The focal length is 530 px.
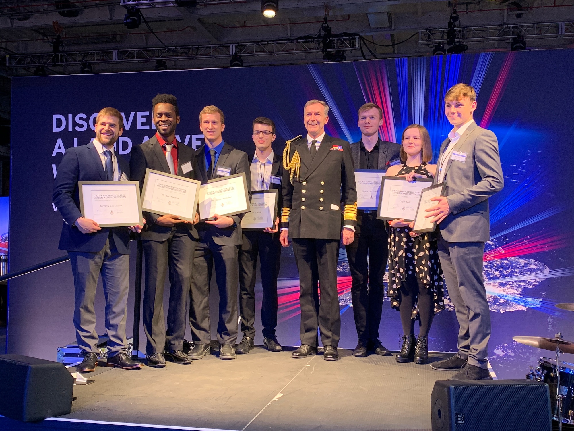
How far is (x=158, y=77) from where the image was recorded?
20.4ft

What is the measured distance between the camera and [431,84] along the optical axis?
5.61 m

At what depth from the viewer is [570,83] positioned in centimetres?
542

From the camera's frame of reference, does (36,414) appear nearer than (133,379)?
Yes

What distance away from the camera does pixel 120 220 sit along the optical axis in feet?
12.5

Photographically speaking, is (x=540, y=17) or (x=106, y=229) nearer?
(x=106, y=229)

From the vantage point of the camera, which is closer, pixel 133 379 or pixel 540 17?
pixel 133 379

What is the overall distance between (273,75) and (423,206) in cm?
286

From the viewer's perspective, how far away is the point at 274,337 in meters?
4.64

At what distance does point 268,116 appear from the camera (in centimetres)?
598

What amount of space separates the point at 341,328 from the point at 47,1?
7.79 m

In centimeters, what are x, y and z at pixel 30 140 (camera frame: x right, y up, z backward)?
(-311, 91, -641)

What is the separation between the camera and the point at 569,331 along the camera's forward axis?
5.45m

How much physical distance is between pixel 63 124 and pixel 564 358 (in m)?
6.22

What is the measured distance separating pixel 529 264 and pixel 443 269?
2271 millimetres

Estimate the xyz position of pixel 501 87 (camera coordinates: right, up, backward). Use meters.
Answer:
(2.24, 1.33, -5.54)

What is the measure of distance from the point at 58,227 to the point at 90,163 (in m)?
2.82

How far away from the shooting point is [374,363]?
3998 mm

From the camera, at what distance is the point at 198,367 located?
388 centimetres

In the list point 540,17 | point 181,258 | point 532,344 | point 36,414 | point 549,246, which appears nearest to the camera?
point 36,414

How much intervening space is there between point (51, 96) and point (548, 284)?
19.7 ft

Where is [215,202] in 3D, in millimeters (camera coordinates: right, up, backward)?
(-568, 106, -4203)

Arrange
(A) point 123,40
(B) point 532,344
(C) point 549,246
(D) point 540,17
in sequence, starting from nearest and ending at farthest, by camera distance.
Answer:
(B) point 532,344, (C) point 549,246, (D) point 540,17, (A) point 123,40
